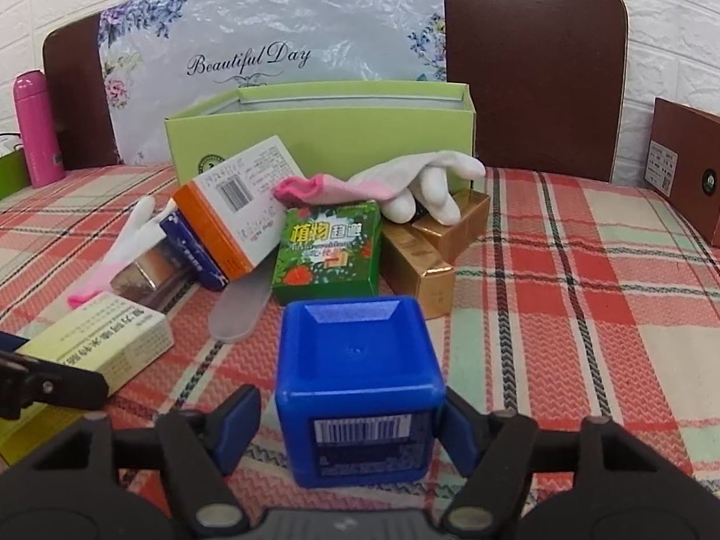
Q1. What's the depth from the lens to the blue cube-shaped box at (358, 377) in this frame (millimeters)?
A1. Depth: 115mm.

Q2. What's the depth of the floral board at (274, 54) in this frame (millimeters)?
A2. Depth: 447mm.

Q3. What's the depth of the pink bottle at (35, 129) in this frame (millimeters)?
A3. Depth: 510mm.

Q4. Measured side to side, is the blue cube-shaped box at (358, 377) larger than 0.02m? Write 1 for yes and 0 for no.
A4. 1

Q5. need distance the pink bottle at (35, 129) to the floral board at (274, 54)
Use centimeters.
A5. Just about 41.2cm.

